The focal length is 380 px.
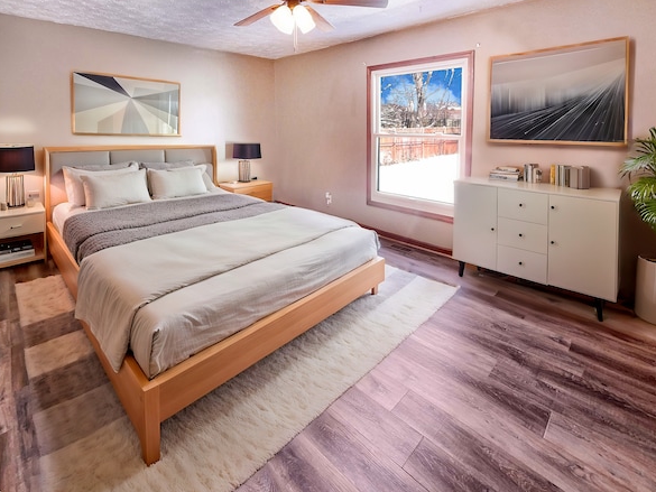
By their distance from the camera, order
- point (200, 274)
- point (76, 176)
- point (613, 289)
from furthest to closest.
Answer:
1. point (76, 176)
2. point (613, 289)
3. point (200, 274)

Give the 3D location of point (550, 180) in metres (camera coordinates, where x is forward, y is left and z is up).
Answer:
(3.19, -1.89, 0.56)

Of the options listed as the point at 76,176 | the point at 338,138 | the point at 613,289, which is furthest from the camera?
the point at 338,138

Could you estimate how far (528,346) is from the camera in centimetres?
246

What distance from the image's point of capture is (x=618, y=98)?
2782 millimetres

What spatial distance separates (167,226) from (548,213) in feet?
9.67

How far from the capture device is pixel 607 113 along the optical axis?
9.33 feet

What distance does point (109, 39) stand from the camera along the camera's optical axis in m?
4.04

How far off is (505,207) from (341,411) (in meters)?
2.16

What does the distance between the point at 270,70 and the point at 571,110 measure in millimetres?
4193

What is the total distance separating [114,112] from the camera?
4218 millimetres

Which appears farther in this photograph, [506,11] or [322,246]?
[506,11]

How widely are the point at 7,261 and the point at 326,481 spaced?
12.6 feet

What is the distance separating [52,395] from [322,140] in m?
4.17

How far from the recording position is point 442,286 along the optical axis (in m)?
3.36

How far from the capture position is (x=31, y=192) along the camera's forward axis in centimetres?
386

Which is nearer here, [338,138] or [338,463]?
[338,463]

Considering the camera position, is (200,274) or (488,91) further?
(488,91)

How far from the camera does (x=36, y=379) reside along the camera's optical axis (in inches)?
82.9

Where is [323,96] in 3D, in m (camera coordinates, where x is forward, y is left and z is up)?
(5.06, 0.06, 2.02)

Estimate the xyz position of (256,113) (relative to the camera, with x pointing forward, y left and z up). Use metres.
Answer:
(5.62, 1.07, 1.99)

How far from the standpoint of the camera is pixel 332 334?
8.51ft

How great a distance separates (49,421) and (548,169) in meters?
3.84
